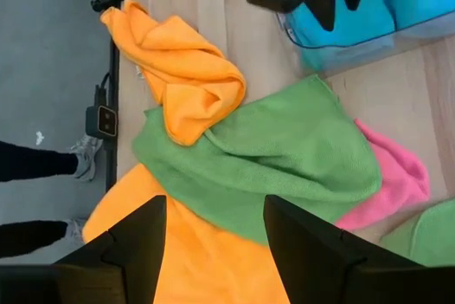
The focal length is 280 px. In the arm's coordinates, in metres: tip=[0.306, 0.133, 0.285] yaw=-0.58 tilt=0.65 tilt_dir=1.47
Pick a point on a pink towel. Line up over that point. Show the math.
Pink towel: at (404, 191)
Spot straight below the gripper: (270, 212)
Gap right in the picture ≈ 0.146 m
Gap up in the picture ≈ 0.022 m
Picture right, in the arm's axes = (cos(yaw), sin(yaw)) = (cos(-0.58), sin(-0.58)) = (0.836, -0.548)
Picture up, in the arm's axes = (-sin(yaw), cos(yaw)) = (0.548, 0.836)
Move = gap right × picture right + gap up × picture up = 0.146 × (0.836, -0.548) + 0.022 × (0.548, 0.836) = (0.134, -0.062) m
Target = tip + move = (0.306, 0.133) + (0.134, -0.062) = (0.440, 0.071) m
Distance to move = √(0.134² + (-0.062)²) = 0.148 m
Already lined up (within 0.02 m)? 0.148 ≥ 0.02, so no
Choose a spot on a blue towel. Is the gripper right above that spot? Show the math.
Blue towel: at (363, 24)
Spot straight below the gripper: (270, 212)
Gap right in the picture ≈ 0.125 m
Gap up in the picture ≈ 0.223 m
Picture right, in the arm's axes = (cos(yaw), sin(yaw)) = (cos(-0.58), sin(-0.58)) = (0.836, -0.548)
Picture up, in the arm's axes = (-sin(yaw), cos(yaw)) = (0.548, 0.836)
Move = gap right × picture right + gap up × picture up = 0.125 × (0.836, -0.548) + 0.223 × (0.548, 0.836) = (0.227, 0.118) m
Target = tip + move = (0.306, 0.133) + (0.227, 0.118) = (0.533, 0.251) m
Distance to move = √(0.227² + 0.118²) = 0.256 m
Lined up (within 0.02 m)? 0.256 ≥ 0.02, so no
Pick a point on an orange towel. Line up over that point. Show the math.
Orange towel: at (196, 82)
Spot straight below the gripper: (270, 212)
Gap right in the picture ≈ -0.100 m
Gap up in the picture ≈ 0.198 m
Picture right, in the arm's axes = (cos(yaw), sin(yaw)) = (cos(-0.58), sin(-0.58)) = (0.836, -0.548)
Picture up, in the arm's axes = (-sin(yaw), cos(yaw)) = (0.548, 0.836)
Move = gap right × picture right + gap up × picture up = -0.100 × (0.836, -0.548) + 0.198 × (0.548, 0.836) = (0.025, 0.220) m
Target = tip + move = (0.306, 0.133) + (0.025, 0.220) = (0.331, 0.353) m
Distance to move = √(0.025² + 0.220²) = 0.221 m
Already lined up (within 0.02 m)? 0.221 ≥ 0.02, so no
